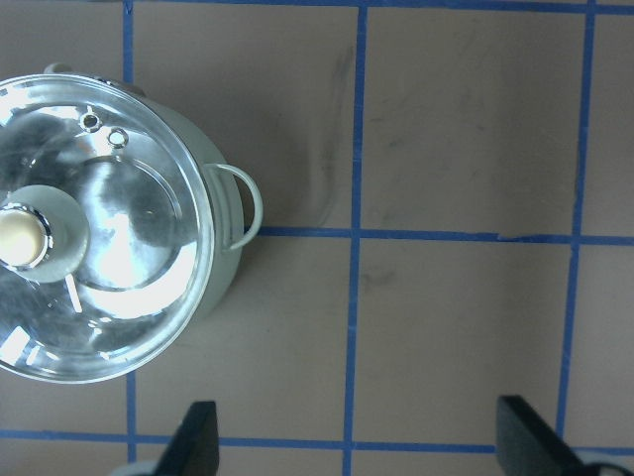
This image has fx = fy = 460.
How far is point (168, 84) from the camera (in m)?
0.48
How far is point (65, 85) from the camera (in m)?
0.35
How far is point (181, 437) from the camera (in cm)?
12.0
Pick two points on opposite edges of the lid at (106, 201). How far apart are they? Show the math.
Real size ≈ 23.1 cm
Endpoints: (106, 84), (106, 378)
Size in the image = 378 − 84 = 294 px
